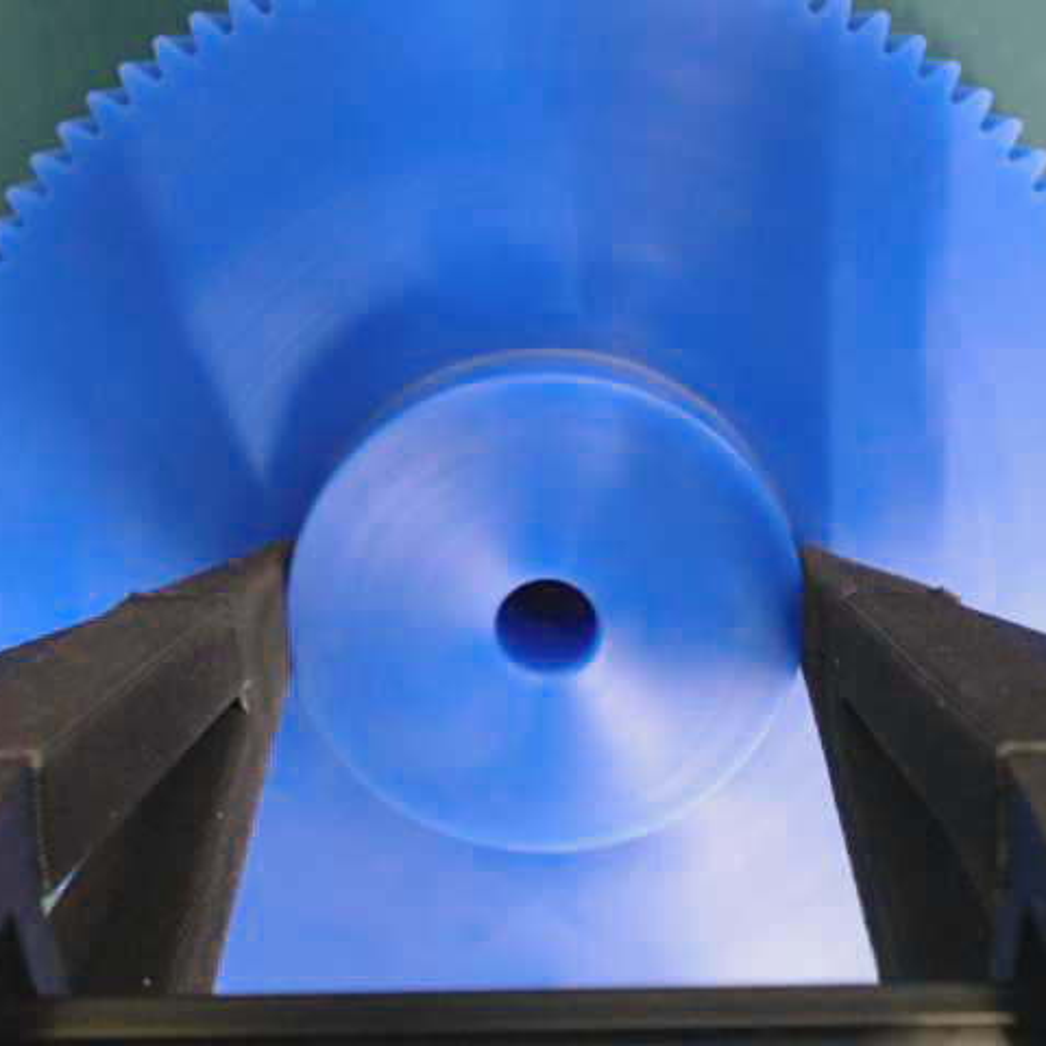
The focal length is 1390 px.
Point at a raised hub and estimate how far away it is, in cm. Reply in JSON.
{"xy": [548, 622], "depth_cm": 17.5}
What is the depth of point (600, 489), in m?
0.16
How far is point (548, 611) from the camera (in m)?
0.18
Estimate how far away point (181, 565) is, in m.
0.18
